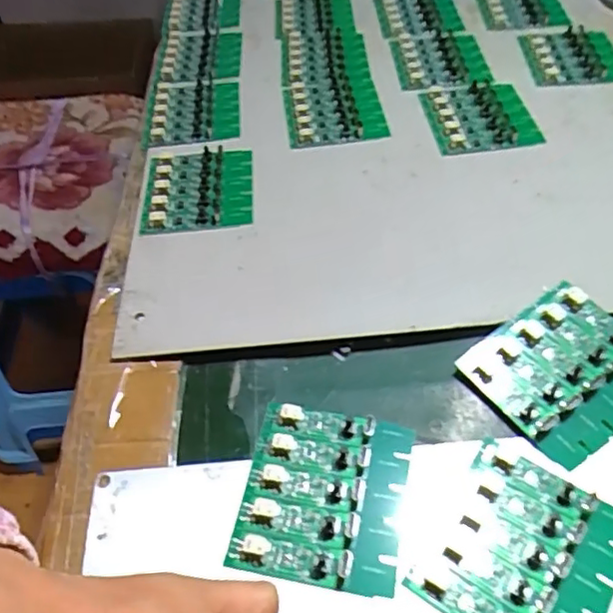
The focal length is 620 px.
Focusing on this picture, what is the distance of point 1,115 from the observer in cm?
81.4

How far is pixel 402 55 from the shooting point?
42.4 centimetres

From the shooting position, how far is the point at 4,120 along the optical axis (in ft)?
2.630

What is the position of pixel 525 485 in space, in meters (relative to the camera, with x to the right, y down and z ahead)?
(0.084, 0.068, 0.237)

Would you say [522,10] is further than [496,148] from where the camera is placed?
Yes

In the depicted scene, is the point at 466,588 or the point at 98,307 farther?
the point at 98,307

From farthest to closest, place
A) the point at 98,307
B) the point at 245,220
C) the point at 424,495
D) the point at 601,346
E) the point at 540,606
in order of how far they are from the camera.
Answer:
the point at 245,220 > the point at 98,307 > the point at 601,346 > the point at 424,495 > the point at 540,606

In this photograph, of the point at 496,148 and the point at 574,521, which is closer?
the point at 574,521

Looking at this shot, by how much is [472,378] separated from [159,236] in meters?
0.177

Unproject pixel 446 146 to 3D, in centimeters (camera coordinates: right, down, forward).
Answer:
(8.2, -9.3, 36.2)

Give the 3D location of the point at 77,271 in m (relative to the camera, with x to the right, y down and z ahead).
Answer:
(-0.264, -0.041, 0.718)

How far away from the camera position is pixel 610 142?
35.6cm

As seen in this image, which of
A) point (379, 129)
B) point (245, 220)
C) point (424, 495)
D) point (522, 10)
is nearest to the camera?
point (424, 495)

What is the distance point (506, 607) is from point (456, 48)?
14.19 inches

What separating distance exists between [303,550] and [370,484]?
0.115ft

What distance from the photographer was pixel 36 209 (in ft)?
2.345

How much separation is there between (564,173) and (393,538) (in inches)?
8.90

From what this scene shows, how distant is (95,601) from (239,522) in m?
0.061

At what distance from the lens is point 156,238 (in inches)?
13.06

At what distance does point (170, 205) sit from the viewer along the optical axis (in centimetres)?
34.4

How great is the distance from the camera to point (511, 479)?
0.782ft

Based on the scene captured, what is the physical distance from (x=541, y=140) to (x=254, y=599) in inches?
11.68

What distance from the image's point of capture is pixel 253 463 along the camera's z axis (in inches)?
9.77
